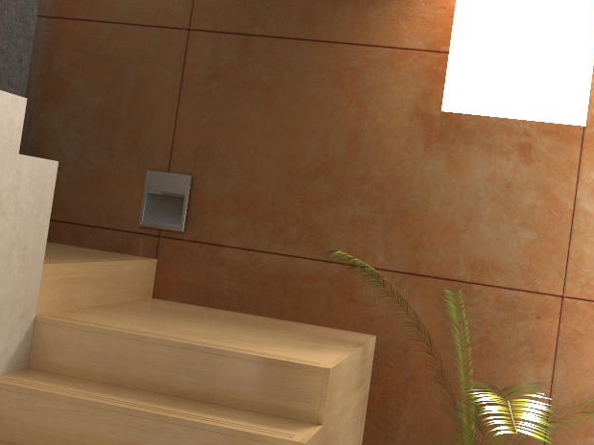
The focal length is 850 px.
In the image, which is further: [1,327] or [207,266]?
[207,266]

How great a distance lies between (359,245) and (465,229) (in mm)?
464

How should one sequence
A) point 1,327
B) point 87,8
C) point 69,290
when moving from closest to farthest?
1. point 1,327
2. point 69,290
3. point 87,8

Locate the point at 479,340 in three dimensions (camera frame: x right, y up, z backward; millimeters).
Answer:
(767, -498, -3592)

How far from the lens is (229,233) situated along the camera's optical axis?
3.86 metres

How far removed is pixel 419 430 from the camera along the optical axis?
3642mm

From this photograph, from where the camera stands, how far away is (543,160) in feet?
11.6

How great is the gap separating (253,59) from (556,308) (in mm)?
1711

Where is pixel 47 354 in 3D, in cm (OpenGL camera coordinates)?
(-86, -45, -296)

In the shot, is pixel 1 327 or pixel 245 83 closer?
pixel 1 327

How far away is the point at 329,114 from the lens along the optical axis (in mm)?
3768

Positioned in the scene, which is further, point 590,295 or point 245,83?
point 245,83

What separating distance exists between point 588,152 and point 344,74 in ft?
3.59

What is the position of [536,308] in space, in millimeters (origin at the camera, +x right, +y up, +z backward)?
(998, -356, -3540)

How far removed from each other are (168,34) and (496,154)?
5.28 feet

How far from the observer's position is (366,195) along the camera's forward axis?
146 inches

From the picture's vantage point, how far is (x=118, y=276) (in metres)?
3.57

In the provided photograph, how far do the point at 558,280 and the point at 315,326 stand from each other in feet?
3.44

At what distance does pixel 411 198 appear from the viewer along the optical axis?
3674mm

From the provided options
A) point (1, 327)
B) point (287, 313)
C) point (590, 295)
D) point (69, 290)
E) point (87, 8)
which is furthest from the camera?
point (87, 8)

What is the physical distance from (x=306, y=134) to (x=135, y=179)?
84cm

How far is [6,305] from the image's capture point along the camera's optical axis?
2786mm

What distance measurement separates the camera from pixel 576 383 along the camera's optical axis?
3.50m
